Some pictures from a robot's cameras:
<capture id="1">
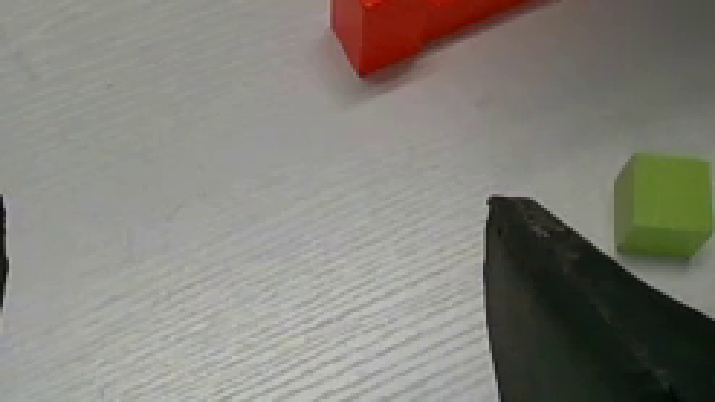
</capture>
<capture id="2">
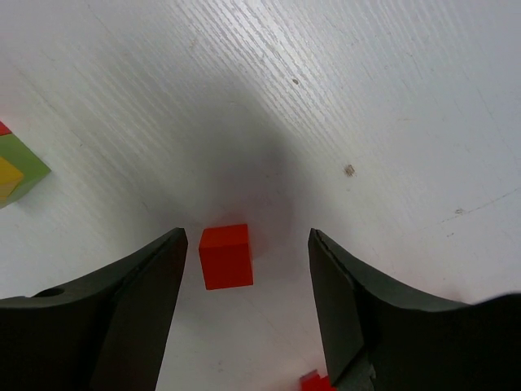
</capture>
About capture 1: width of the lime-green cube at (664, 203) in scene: 3.0 centimeters
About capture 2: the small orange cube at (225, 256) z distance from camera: 15.8 centimeters
